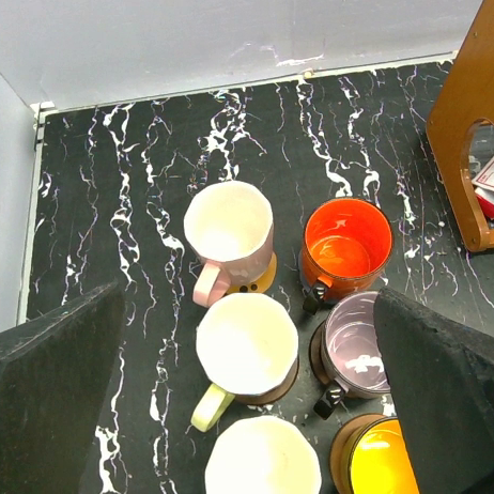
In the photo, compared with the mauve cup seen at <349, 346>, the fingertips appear higher.
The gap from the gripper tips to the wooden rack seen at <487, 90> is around 38.0 cm.
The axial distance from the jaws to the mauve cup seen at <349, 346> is 11.5 cm.
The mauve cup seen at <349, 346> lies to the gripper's right.
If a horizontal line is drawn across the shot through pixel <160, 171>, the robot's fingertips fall below it.
